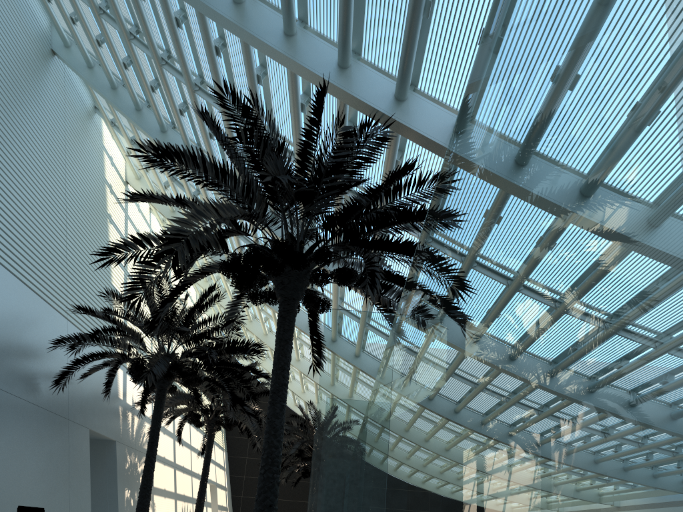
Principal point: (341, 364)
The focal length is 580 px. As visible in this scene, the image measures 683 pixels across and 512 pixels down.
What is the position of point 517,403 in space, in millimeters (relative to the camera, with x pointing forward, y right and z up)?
(1176, 355, -79)

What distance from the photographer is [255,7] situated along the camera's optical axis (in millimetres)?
8525

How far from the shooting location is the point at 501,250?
140 centimetres

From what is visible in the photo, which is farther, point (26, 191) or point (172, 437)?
point (172, 437)

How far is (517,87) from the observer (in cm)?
137

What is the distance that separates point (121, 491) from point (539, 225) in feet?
57.0

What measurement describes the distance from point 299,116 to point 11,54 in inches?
312

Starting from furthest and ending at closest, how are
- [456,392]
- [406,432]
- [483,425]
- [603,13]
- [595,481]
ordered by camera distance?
[406,432] > [456,392] > [483,425] > [603,13] > [595,481]

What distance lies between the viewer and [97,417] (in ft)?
51.0

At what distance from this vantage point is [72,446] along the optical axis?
539 inches

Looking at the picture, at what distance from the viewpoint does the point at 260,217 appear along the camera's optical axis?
6982 millimetres

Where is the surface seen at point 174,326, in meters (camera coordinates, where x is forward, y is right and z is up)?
(13.42, -3.86, 0.87)

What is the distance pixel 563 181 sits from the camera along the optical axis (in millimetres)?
1015

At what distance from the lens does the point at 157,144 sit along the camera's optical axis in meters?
7.49

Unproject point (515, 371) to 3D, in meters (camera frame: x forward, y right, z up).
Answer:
(1.20, 0.36, -0.01)

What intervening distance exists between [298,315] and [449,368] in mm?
18382

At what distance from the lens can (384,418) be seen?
3.96 m

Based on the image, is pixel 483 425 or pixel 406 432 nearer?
pixel 483 425

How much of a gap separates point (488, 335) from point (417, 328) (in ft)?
4.73

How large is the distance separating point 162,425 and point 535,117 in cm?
2232

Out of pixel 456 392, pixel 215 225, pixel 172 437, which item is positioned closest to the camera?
pixel 456 392

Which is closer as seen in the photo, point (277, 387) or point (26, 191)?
point (277, 387)

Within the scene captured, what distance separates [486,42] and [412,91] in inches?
280
